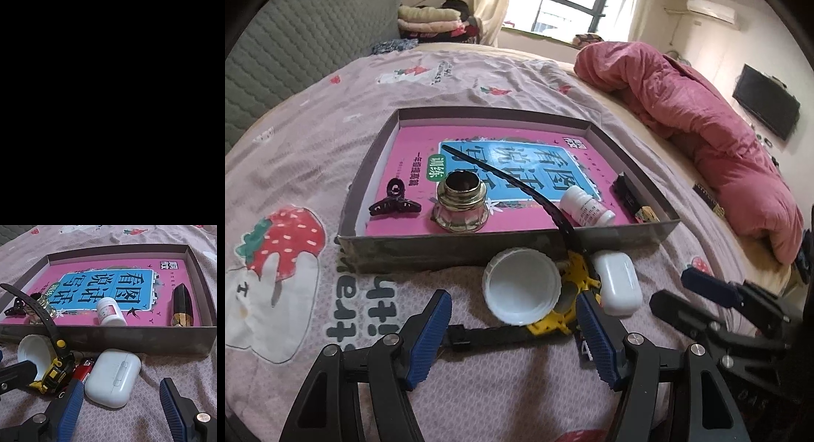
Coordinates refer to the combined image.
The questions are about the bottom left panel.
> Out of the white lid located at <34, 355> and the white earbud case located at <114, 378>, which is closer in?
The white earbud case.
> Measure the width of the white earbud case located at <114, 378> from the image. Spell it out.
Four centimetres.
> Depth to the grey box located at <211, 312>, please. Spell it out.
Eighteen centimetres.
> Work out how far the black lipstick located at <182, 306> is from the camera's viewpoint. Spell it out.
Nineteen centimetres.
